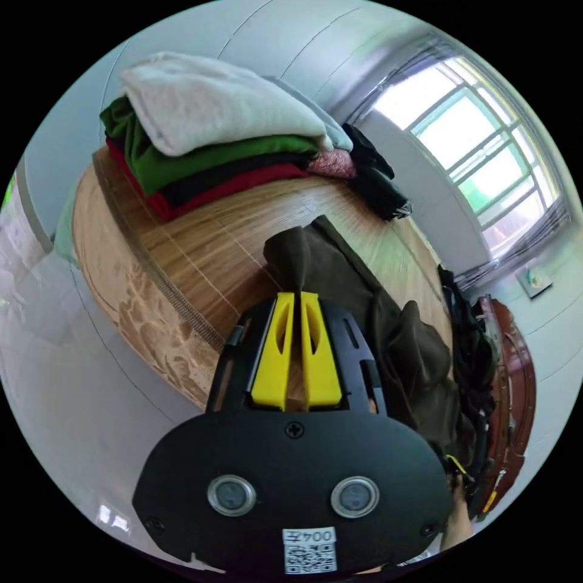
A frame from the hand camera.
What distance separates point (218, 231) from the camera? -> 8.9 inches
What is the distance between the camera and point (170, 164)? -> 4.8 inches
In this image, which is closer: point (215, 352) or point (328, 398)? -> point (328, 398)
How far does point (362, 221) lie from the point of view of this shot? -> 21.0 inches
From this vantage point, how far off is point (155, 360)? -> 7.2 inches
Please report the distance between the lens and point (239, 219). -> 10.2 inches
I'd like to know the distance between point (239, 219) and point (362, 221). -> 17.6 inches
